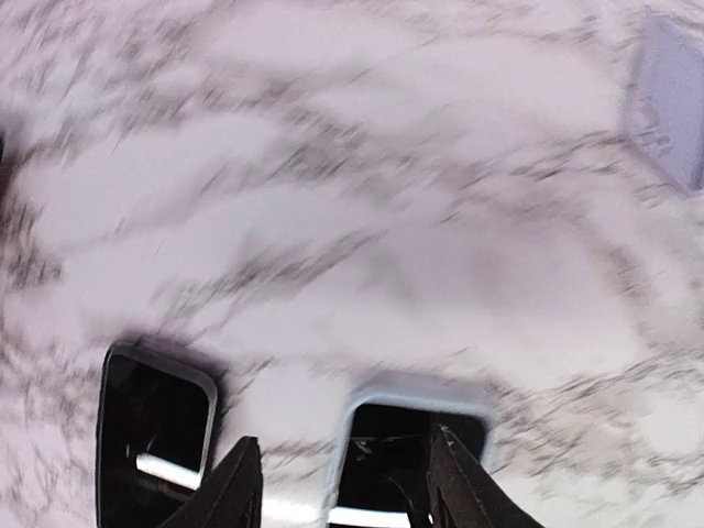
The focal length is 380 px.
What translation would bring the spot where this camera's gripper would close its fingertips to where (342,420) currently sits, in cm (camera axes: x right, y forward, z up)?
(-0.1, 8.7, -2.9)

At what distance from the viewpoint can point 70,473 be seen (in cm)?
18.7

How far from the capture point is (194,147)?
20.3cm

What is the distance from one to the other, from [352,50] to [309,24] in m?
0.036

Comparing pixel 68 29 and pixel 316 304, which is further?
pixel 68 29

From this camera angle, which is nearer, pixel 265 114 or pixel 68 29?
pixel 265 114

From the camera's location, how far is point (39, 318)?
0.200m

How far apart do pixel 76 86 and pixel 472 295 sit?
0.309 metres

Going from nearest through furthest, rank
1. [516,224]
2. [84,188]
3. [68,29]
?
[516,224] < [84,188] < [68,29]

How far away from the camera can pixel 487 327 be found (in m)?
0.181

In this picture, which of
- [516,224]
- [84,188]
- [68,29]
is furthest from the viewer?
[68,29]

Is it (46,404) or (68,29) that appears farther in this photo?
(68,29)

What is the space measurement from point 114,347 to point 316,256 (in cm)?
12.6

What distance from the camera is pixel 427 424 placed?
16.5cm

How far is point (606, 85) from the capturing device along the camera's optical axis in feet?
0.623

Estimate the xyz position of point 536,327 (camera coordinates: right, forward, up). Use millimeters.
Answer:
(101, 179, -34)

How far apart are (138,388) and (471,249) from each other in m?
0.192

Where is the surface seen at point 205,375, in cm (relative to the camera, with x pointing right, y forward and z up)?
(-7.0, 17.8, -5.8)

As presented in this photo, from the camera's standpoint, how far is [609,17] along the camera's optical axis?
19.5cm

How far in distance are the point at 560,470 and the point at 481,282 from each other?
0.121 m

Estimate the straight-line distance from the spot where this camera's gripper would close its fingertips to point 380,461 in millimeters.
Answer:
86

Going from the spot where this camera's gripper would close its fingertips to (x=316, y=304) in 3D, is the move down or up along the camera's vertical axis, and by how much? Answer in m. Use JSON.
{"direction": "up", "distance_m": 0.030}

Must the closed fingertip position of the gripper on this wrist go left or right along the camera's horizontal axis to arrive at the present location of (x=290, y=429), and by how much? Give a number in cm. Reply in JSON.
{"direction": "left", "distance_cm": 2.8}

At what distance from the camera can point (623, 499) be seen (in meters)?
0.161

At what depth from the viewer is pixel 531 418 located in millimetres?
173

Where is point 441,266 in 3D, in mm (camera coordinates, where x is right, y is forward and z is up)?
(49, 186, -3)

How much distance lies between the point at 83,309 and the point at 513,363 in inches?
9.91
